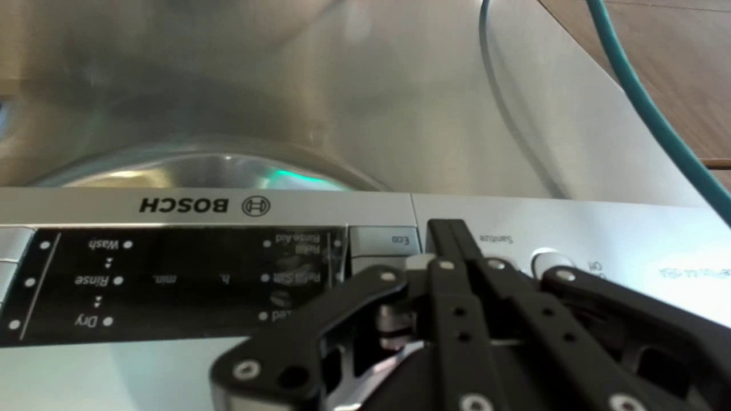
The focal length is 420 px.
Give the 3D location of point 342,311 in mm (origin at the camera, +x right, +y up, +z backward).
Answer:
(-6, -26, -104)

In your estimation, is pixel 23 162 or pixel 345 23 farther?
pixel 345 23

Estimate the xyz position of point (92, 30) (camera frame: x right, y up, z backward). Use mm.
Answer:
(-199, 128, -304)

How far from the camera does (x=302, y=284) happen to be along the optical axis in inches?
6.37

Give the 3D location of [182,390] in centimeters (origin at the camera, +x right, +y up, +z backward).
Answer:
(-6.0, -5.9, -13.5)

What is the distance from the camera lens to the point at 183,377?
138 millimetres

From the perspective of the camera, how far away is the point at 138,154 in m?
0.21

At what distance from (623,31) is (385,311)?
46.7 cm

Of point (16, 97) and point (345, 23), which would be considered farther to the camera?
point (345, 23)

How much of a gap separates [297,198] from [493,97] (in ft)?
0.64

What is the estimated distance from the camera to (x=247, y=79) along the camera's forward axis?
0.29 meters

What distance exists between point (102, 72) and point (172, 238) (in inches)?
6.79

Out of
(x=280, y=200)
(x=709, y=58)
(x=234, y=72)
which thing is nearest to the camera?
(x=280, y=200)

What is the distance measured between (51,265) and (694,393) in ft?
0.64

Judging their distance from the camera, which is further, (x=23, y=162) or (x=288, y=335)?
(x=23, y=162)

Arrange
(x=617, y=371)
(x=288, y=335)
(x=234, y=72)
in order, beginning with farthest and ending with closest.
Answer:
1. (x=234, y=72)
2. (x=288, y=335)
3. (x=617, y=371)

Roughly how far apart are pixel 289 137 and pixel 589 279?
18.4 centimetres

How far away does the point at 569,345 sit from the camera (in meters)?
0.09

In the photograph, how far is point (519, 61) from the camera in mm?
360

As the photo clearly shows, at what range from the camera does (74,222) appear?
0.534ft

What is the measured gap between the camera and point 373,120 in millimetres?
274

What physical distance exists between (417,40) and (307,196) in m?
0.24

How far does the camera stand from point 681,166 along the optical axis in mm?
195
